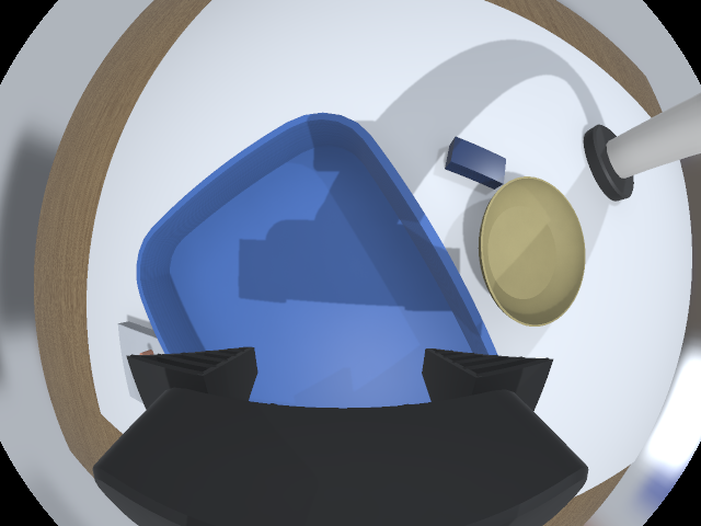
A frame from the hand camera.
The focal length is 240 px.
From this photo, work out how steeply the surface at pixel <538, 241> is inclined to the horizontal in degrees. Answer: Roughly 0°
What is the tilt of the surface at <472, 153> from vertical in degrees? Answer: Roughly 90°
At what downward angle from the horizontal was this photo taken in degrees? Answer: Roughly 87°
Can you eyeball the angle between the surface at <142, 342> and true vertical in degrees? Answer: Roughly 90°
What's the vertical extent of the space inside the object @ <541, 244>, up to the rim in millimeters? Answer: Roughly 21 mm
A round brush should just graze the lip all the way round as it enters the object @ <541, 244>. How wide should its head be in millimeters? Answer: Roughly 103 mm
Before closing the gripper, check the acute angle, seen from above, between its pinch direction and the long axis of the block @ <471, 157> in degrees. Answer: Roughly 17°
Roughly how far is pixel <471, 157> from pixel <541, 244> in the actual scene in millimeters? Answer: Roughly 90 mm
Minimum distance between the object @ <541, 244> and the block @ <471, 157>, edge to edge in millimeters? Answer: Roughly 6 mm
